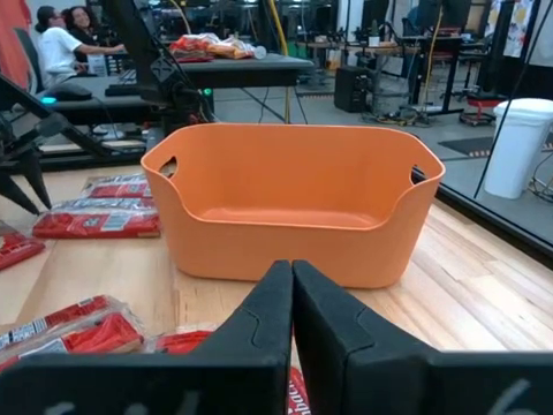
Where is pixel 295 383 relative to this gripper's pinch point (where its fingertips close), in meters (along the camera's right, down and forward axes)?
(0.007, 0.102, 0.146)

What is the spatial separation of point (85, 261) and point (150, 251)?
7.0cm

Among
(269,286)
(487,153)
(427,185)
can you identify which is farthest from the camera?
(487,153)

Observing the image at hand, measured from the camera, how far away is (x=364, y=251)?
1.108 feet

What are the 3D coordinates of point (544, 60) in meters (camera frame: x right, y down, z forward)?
(2.670, -1.466, 3.809)

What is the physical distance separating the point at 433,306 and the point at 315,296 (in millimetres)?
310

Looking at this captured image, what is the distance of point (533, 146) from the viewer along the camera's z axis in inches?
92.00

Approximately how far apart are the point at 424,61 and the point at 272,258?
3.912 metres

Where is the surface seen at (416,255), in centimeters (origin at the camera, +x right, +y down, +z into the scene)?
(15.7, 5.4, 42.6)

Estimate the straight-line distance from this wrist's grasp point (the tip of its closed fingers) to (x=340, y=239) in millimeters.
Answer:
227

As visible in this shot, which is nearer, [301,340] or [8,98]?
[301,340]

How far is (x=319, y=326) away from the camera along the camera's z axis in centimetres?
7.4

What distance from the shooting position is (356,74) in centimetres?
389.5

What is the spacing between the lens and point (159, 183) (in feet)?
1.076

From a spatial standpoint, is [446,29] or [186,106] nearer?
[186,106]

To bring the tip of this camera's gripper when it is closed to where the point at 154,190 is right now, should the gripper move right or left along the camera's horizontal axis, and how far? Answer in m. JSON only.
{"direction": "left", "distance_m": 0.118}

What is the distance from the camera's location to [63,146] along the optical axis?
70.9 centimetres

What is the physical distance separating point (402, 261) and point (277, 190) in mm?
200

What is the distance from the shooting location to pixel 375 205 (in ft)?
1.557

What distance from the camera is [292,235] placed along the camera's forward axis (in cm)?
33.3

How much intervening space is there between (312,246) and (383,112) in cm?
390.1

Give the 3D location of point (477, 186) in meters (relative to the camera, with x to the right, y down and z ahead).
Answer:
(1.367, -0.145, 2.587)

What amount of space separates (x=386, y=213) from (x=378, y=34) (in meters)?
3.819

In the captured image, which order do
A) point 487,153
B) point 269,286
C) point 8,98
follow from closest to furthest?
point 269,286 → point 8,98 → point 487,153

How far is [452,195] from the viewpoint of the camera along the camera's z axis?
53.2 centimetres

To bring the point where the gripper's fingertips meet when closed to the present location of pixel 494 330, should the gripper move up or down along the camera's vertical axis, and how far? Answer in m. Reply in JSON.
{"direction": "down", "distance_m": 0.086}

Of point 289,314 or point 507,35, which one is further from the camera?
point 507,35
